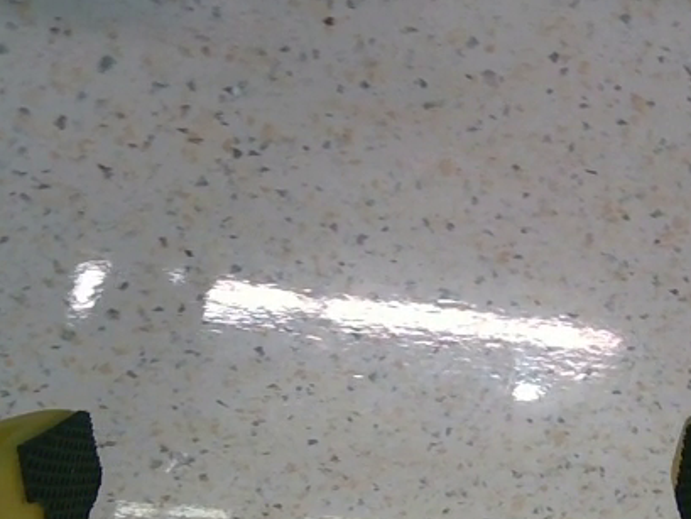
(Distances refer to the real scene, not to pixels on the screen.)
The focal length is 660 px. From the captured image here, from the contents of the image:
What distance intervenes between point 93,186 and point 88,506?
0.092 m

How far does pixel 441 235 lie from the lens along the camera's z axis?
17.8 centimetres

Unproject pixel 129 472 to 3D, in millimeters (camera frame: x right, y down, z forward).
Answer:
(-65, 64, 205)

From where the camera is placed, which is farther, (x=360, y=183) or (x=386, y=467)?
(x=386, y=467)

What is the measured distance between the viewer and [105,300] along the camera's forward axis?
0.593 feet

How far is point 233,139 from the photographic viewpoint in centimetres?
16.4

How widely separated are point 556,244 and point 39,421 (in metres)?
0.137

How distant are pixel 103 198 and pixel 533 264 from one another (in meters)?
0.116

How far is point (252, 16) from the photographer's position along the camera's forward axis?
0.152 meters

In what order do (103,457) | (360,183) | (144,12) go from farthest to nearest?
(103,457), (360,183), (144,12)

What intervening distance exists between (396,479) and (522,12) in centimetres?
14.4

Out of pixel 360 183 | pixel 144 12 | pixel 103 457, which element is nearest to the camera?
pixel 144 12

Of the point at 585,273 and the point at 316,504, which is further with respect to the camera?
the point at 316,504

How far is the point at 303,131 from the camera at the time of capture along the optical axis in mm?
164

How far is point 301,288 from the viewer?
0.183 meters

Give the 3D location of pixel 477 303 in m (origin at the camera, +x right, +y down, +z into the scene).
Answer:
(0.038, 0.012, 0.188)

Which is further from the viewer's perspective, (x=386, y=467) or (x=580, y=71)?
(x=386, y=467)

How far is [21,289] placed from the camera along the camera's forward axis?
178mm

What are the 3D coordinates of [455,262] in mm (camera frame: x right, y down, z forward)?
(30, 1, 182)

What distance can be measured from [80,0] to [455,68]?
9.0 centimetres

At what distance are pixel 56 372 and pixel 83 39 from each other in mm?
93

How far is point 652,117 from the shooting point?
0.167m

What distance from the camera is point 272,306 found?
0.605ft
